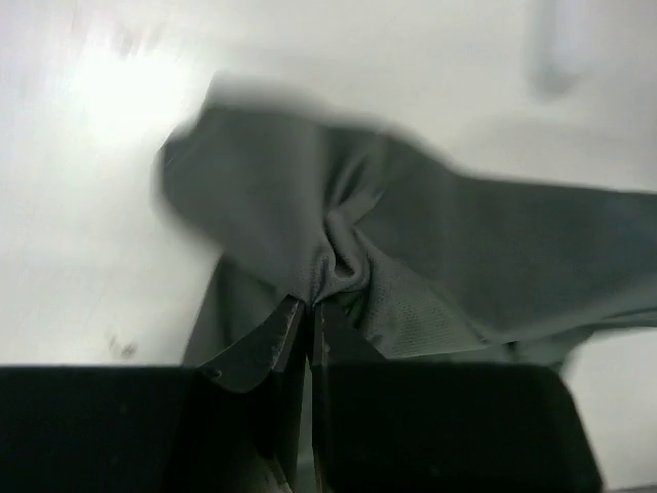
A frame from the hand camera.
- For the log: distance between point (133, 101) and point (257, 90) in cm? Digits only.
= 7.2
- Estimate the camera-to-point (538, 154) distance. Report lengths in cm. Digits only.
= 31.8
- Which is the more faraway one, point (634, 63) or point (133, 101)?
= point (634, 63)
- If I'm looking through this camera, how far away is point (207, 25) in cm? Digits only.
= 23.8
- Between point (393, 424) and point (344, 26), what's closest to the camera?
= point (393, 424)
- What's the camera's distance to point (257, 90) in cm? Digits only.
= 25.0
